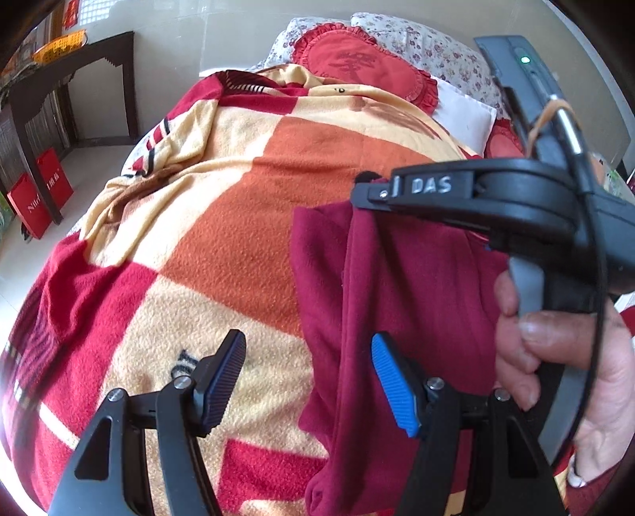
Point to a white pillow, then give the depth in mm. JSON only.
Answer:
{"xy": [464, 115], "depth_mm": 516}

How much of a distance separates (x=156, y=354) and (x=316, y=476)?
11.9 centimetres

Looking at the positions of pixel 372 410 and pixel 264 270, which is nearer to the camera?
pixel 372 410

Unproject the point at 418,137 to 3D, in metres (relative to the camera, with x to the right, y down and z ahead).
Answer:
(0.153, -0.181, 0.269)

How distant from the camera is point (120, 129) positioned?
1057 mm

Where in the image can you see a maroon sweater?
[417,286]

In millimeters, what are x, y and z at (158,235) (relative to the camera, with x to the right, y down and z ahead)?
(-108, -26, 152)

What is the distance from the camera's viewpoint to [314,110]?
28.0 centimetres

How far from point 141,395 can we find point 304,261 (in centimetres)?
11.5

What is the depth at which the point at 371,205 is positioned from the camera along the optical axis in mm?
149

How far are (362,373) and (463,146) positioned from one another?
0.597 m

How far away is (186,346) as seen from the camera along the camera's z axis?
125 millimetres

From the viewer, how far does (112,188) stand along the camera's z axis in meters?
0.185

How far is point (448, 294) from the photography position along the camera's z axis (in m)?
0.145

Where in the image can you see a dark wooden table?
(60, 72)

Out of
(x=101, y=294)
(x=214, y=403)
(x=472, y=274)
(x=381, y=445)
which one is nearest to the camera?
(x=214, y=403)

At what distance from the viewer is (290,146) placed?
0.721 feet

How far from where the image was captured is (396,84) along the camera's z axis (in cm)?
48.0

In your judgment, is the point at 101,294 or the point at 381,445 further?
the point at 101,294

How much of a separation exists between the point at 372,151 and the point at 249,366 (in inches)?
9.36
